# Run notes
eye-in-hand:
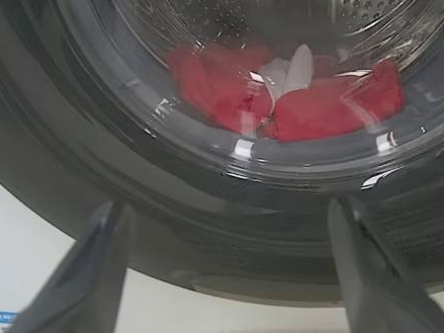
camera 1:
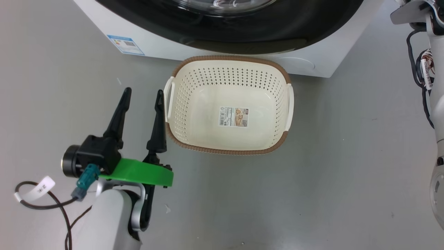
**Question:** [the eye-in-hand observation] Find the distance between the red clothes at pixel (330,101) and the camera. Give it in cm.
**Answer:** approximately 39 cm

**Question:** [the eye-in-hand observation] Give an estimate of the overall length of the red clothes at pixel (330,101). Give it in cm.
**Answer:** approximately 11 cm

